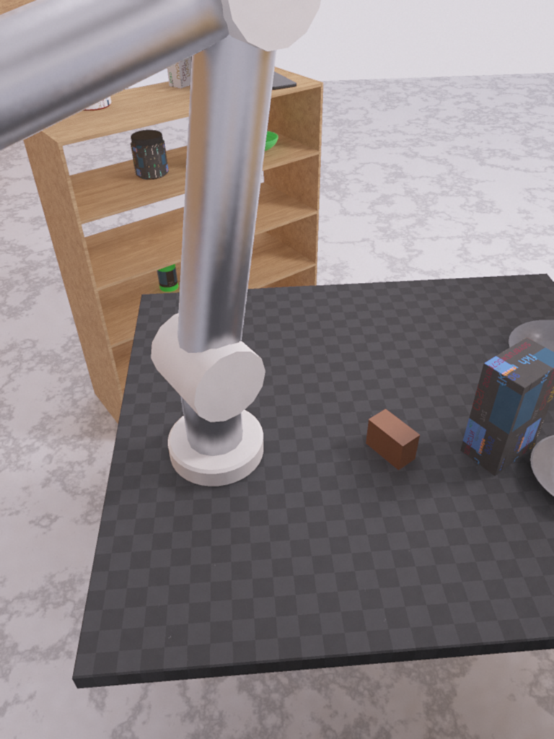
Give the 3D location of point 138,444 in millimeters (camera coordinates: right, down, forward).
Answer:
(-215, 116, 930)

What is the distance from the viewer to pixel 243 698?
1233 millimetres

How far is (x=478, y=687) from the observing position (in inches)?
48.97

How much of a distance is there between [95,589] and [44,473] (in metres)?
1.055

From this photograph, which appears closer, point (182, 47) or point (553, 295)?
point (182, 47)

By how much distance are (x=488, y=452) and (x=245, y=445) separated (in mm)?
351

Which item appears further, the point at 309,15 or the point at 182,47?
the point at 309,15

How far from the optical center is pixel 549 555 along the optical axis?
0.771 meters

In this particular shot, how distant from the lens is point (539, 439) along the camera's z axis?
0.927 metres

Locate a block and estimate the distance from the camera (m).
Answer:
(392,439), 0.863 m

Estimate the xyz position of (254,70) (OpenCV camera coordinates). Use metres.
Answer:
(-0.021, -0.289, 0.579)

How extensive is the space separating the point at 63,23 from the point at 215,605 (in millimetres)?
618

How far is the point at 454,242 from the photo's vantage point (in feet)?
8.903

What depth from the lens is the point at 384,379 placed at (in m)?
1.041

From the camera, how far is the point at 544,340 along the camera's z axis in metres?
1.111

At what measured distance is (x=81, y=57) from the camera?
0.465 metres

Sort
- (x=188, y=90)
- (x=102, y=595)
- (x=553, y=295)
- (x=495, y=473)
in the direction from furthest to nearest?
(x=188, y=90) > (x=553, y=295) > (x=495, y=473) > (x=102, y=595)

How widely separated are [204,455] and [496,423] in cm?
41.3
